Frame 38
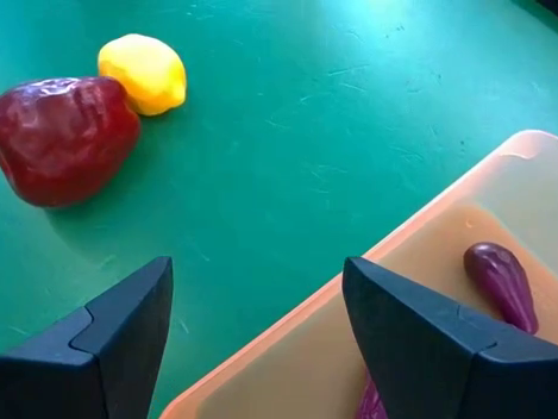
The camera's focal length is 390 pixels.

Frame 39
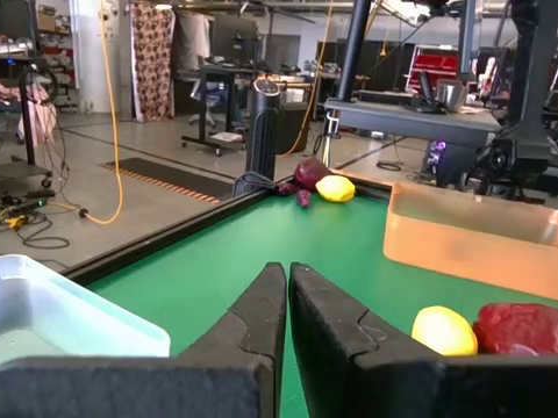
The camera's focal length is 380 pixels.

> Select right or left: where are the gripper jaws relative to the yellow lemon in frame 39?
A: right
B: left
B: left
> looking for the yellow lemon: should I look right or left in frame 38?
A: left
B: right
A: left
